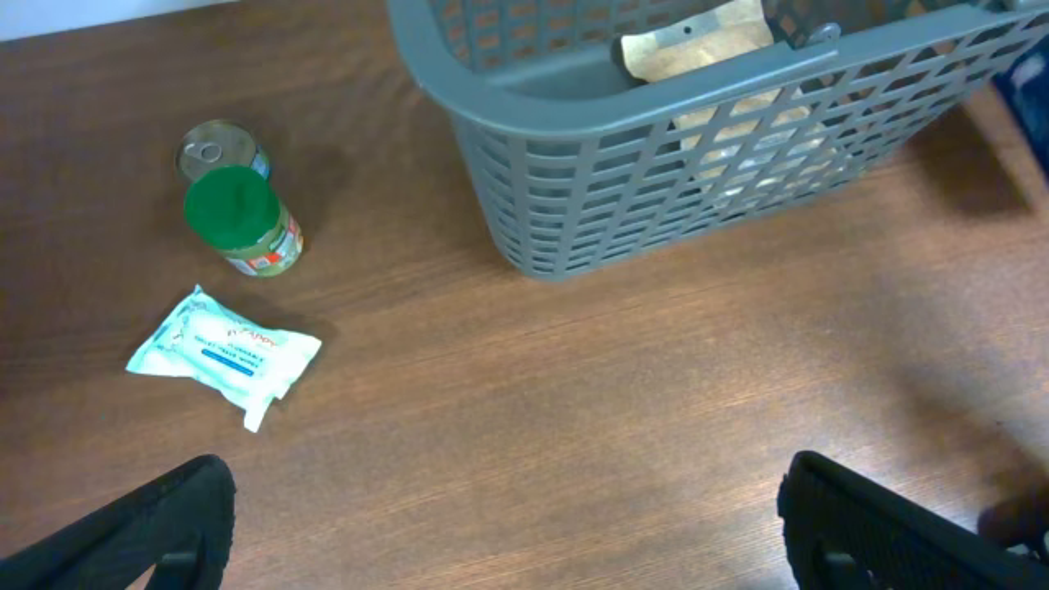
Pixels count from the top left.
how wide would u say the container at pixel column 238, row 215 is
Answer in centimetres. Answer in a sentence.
The container at pixel column 238, row 215 has a width of 6.1 centimetres.
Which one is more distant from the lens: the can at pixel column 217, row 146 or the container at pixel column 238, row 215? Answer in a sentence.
Checking the can at pixel column 217, row 146 against the container at pixel column 238, row 215, the farther from the camera turns out to be the can.
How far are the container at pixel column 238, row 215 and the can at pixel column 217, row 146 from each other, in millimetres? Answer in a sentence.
The distance separating the container at pixel column 238, row 215 and the can at pixel column 217, row 146 is roughly 126 millimetres.
